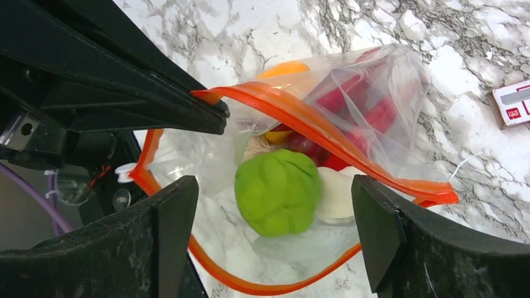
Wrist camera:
Is the zipper @ [306, 111] left or right of the gripper, and by how much? Measure in centimeters.
=> right: 1.5 centimetres
How far is the zipper @ [306, 111] in front of your fingers, counting only the direction they point? Measure in centimeters.
=> approximately 2.2 centimetres
